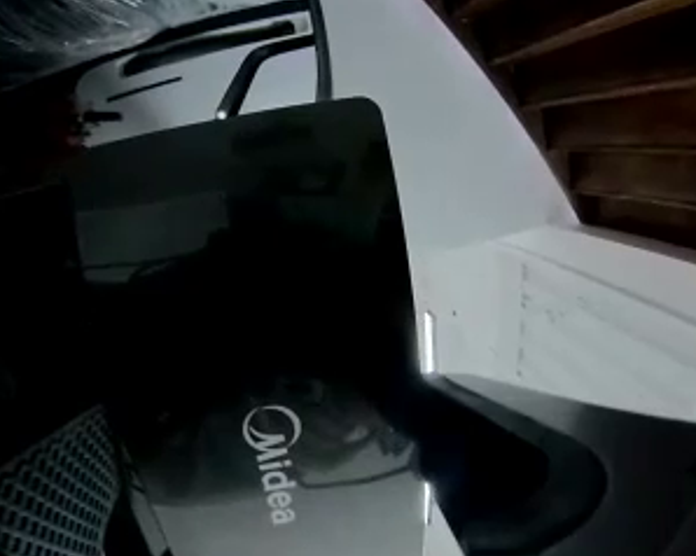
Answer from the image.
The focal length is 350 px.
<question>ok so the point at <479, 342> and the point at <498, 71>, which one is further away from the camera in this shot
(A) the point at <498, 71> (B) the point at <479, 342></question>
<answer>(B) the point at <479, 342></answer>
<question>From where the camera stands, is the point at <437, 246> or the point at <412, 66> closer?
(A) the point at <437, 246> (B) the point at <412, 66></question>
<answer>(B) the point at <412, 66></answer>
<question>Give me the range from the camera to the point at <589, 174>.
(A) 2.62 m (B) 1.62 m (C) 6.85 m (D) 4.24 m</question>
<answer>(B) 1.62 m</answer>
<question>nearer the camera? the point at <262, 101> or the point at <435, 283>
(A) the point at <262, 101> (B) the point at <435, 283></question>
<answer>(A) the point at <262, 101></answer>
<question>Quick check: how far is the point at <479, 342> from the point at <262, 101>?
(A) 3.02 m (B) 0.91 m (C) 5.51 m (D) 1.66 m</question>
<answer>(A) 3.02 m</answer>
